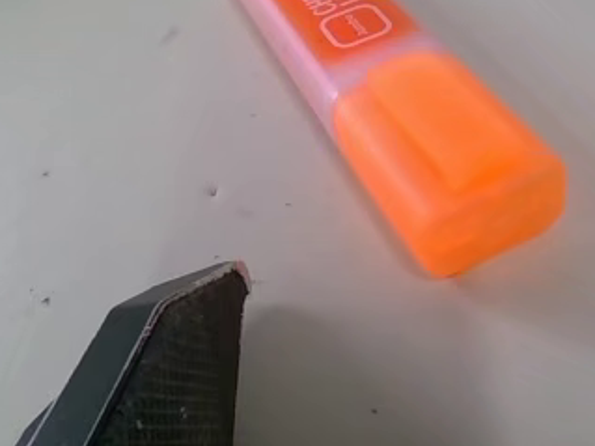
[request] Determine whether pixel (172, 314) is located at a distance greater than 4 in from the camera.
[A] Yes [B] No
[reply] B
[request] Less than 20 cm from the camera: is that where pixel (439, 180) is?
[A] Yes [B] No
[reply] A
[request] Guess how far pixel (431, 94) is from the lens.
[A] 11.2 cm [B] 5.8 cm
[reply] A
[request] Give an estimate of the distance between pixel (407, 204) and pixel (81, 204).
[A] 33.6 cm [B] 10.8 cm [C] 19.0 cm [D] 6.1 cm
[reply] D
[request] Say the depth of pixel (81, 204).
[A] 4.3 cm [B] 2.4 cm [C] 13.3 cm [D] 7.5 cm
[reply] C
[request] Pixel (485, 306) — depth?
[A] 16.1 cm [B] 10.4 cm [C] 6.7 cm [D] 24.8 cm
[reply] B
